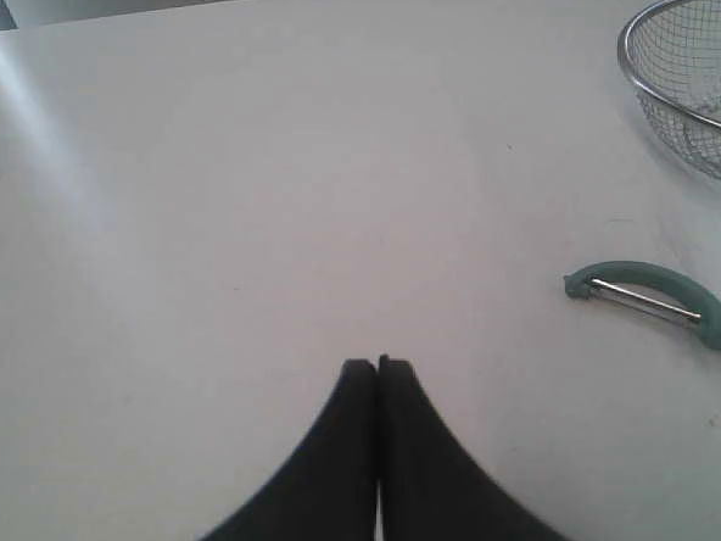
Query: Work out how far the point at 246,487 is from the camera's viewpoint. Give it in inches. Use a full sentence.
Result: Relative to the camera, the point at 246,487 sits at a depth of 9.8 in.
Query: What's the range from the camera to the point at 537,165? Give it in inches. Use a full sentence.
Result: From where the picture was taken, the point at 537,165 is about 15.3 in away.
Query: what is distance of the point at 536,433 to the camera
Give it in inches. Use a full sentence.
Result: From the lens, the point at 536,433 is about 10.0 in away.
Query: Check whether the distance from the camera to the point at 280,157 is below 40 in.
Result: yes
